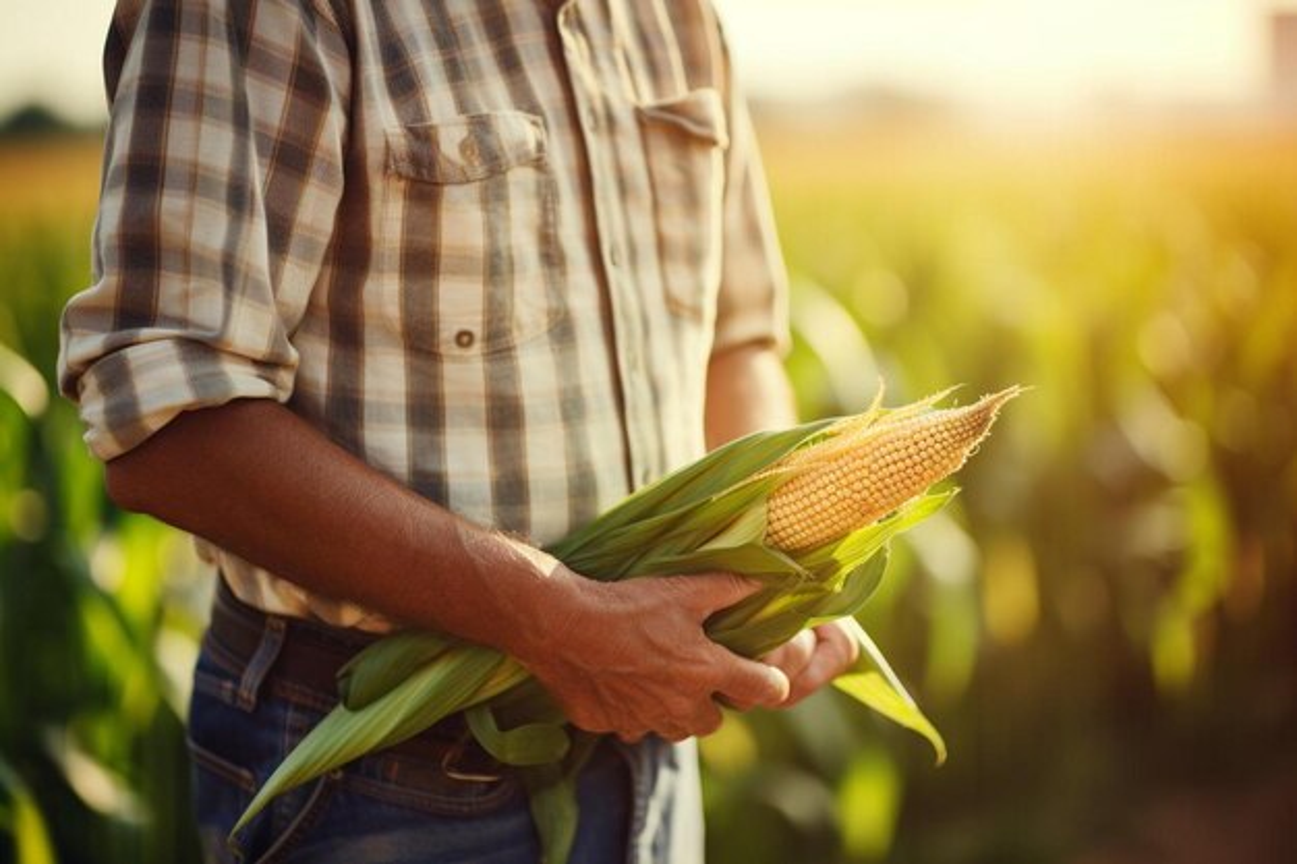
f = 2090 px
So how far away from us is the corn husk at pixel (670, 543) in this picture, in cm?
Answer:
Its depth is about 121.6 centimeters.
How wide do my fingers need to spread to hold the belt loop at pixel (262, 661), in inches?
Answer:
0.5 inches or so.
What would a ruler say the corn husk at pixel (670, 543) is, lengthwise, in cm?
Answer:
Roughly 51.6 centimeters.
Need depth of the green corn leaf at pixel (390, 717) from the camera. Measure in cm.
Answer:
Roughly 118.8 centimeters.
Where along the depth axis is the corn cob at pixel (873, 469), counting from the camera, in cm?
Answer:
The camera is 116.4 centimeters from the corn cob at pixel (873, 469).
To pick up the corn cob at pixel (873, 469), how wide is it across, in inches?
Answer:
It measures about 2.1 inches.
